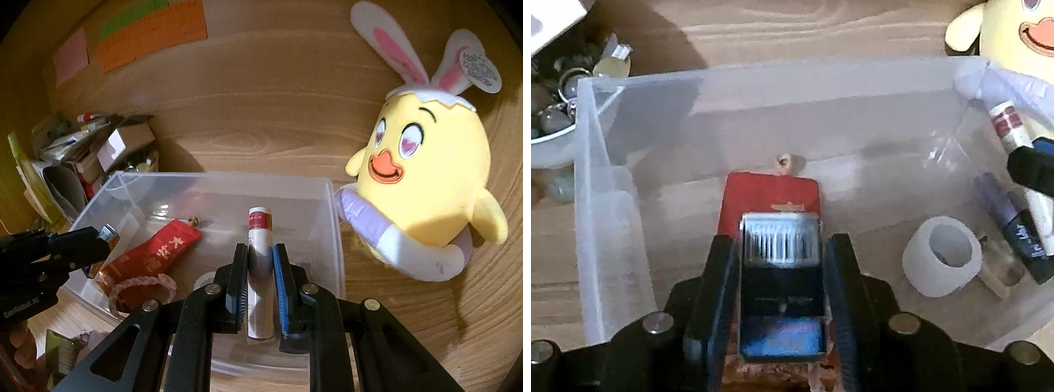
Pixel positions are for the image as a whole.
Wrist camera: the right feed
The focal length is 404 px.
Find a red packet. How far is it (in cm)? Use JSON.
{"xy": [771, 197], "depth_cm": 22.3}
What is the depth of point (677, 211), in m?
0.22
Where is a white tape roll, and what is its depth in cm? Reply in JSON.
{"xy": [941, 256], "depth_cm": 19.7}
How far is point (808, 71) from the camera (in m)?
0.20
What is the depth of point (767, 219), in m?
0.13
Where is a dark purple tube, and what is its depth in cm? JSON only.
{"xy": [1017, 226], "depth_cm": 21.6}
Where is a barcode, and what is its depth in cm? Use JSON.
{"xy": [781, 285], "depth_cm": 11.5}
